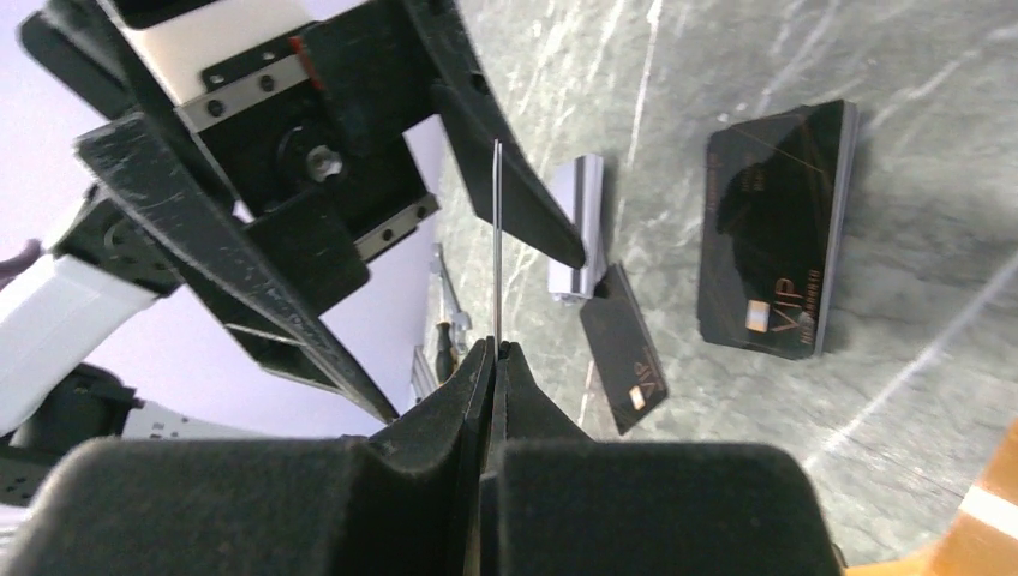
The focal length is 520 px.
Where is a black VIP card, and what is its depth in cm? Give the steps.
Pixel: (623, 353)
Edges: (598, 285), (645, 415)
Size in pixels = sqrt((645 - 598)^2 + (415 - 285)^2) = 138 px
Actual size ≈ 8.2 cm
Distance from the camera = focal length * actual size / size in pixels = 520 * 8.2 / 138 = 30.9 cm
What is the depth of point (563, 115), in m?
0.38
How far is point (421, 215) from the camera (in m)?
0.25
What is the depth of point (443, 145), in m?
0.77
